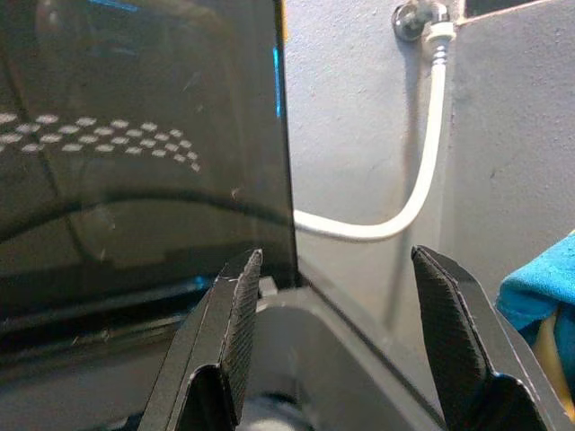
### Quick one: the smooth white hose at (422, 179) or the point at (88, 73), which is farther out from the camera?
The smooth white hose at (422, 179) sits farther back.

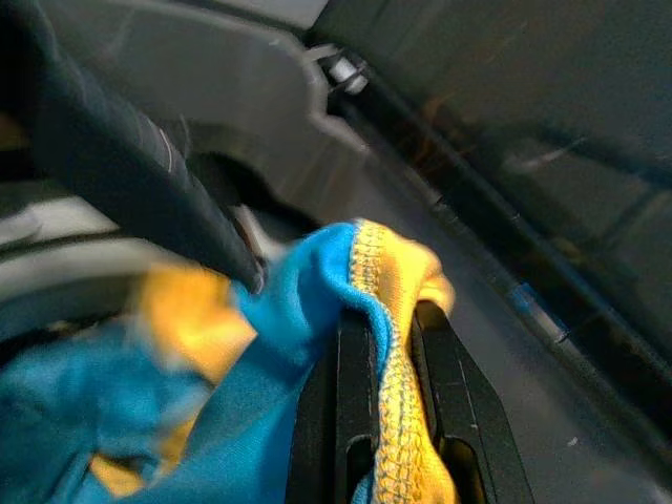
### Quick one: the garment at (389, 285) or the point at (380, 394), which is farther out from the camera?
The garment at (389, 285) sits farther back.

